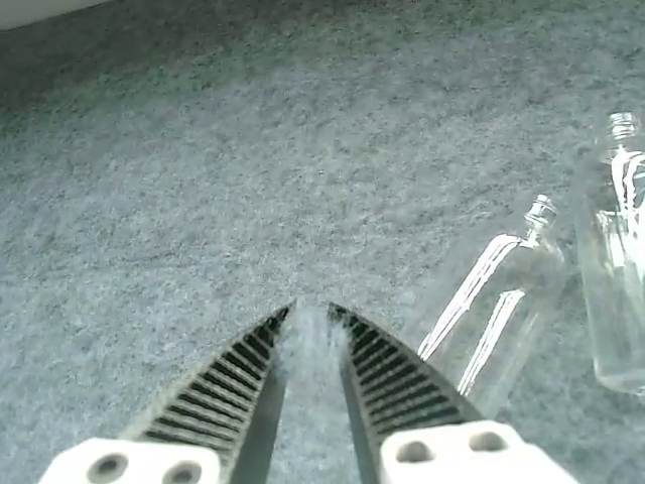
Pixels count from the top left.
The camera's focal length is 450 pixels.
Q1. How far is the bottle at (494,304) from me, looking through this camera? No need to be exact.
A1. 0.19 m

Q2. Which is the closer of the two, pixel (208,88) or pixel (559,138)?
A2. pixel (559,138)

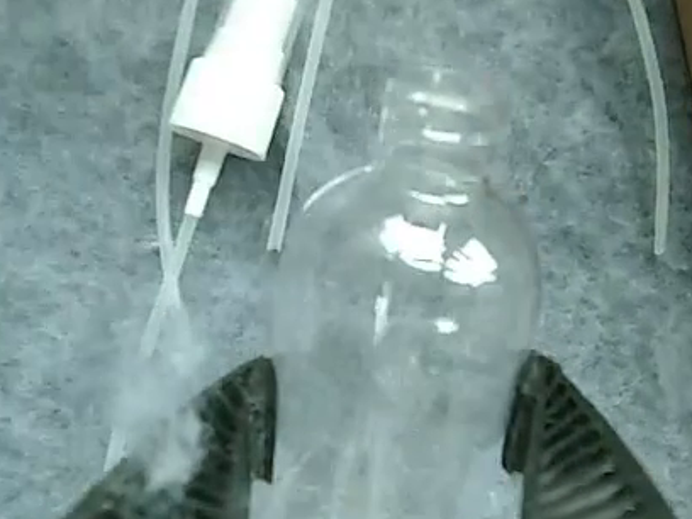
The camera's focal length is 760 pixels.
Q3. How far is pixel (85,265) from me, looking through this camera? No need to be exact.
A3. 0.18 m

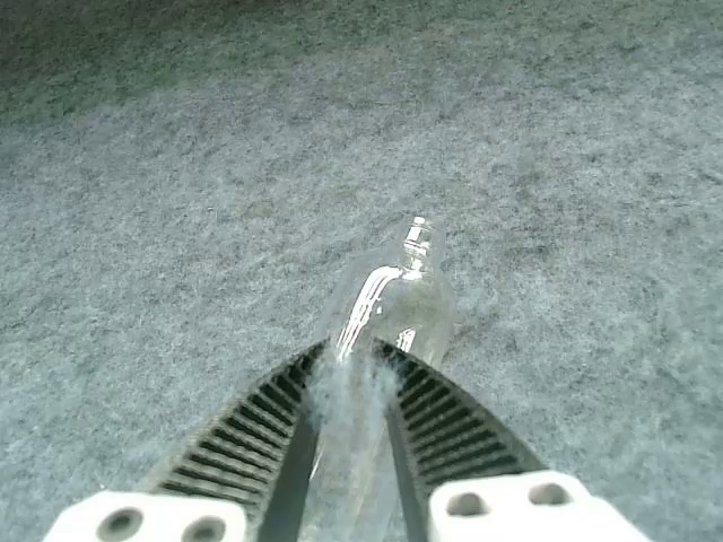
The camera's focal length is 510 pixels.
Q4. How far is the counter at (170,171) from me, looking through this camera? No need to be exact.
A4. 0.26 m

